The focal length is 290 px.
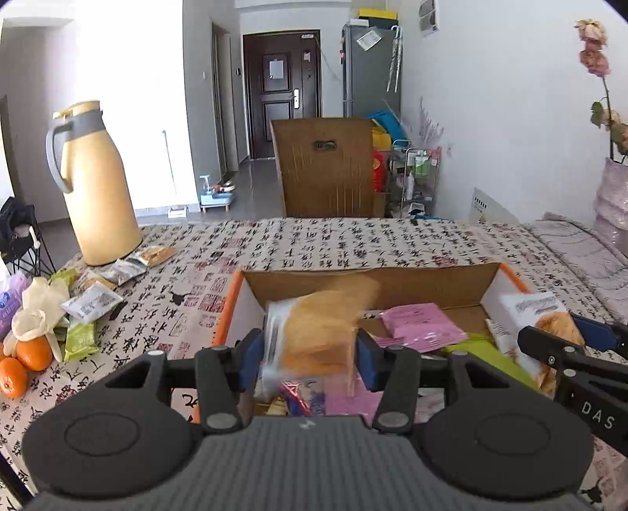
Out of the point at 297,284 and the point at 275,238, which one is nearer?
the point at 297,284

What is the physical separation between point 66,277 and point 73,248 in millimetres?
2588

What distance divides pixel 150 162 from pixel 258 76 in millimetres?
2501

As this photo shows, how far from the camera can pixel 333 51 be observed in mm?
3548

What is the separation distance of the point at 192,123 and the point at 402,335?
2.75 meters

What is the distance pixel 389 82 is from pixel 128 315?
9.746 ft

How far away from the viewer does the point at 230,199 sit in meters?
2.70

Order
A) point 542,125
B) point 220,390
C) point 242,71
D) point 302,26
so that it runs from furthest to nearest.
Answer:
point 242,71 → point 302,26 → point 542,125 → point 220,390

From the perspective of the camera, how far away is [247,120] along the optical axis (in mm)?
4148

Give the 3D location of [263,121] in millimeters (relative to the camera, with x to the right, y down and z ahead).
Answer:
(-711, -2216, 4184)

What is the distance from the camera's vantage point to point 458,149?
1.51 metres

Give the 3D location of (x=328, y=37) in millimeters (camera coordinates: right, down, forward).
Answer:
(294, -3354, 3431)

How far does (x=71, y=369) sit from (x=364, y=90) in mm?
3012

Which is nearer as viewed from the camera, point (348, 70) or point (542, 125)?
point (542, 125)

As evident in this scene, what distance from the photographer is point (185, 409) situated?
240mm

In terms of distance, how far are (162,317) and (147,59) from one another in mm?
2724

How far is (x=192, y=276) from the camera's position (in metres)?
0.43

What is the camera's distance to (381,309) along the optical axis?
350 mm

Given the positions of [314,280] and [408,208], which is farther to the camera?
[408,208]

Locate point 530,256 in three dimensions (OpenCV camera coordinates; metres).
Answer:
(0.441, -0.014, 0.463)

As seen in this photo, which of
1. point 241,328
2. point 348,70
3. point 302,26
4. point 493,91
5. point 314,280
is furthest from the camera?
point 302,26

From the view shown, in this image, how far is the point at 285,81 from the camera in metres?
3.88

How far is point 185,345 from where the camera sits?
0.31 meters
